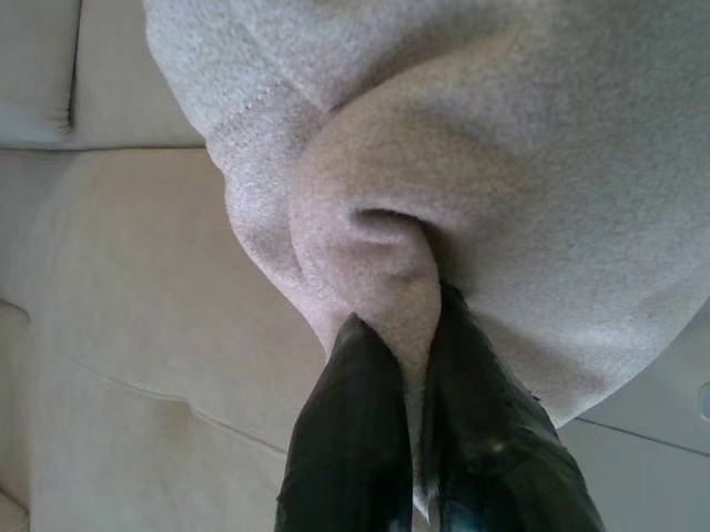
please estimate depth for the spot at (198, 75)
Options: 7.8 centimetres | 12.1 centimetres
7.8 centimetres

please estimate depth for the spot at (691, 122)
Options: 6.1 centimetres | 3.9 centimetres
6.1 centimetres

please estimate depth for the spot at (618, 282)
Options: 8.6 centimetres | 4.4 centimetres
8.6 centimetres

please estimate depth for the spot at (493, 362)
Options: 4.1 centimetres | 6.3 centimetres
6.3 centimetres

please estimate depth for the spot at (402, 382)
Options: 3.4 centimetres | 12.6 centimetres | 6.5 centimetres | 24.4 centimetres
6.5 centimetres

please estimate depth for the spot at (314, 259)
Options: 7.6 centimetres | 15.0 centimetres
7.6 centimetres

